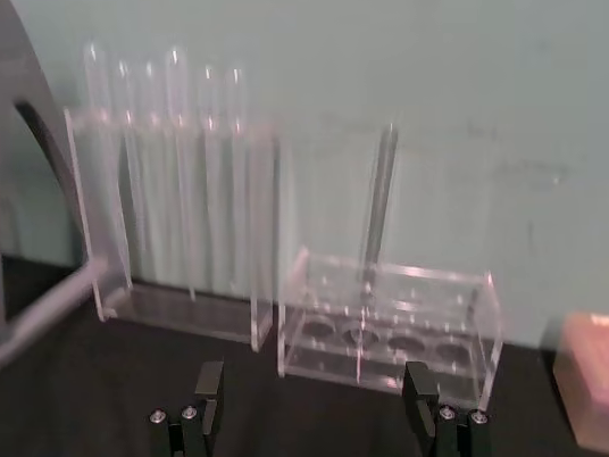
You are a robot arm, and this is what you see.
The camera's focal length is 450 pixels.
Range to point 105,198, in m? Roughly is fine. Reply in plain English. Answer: The scene depth at point 105,198 is 0.38 metres.
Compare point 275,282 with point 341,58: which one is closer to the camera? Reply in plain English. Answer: Of the two, point 275,282 and point 341,58, the one nearest the camera is point 341,58.
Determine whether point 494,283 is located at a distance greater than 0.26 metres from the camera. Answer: Yes.
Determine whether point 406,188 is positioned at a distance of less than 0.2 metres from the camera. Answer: No.
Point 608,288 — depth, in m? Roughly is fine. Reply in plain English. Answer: As far as I can tell, point 608,288 is 0.36 metres from the camera.
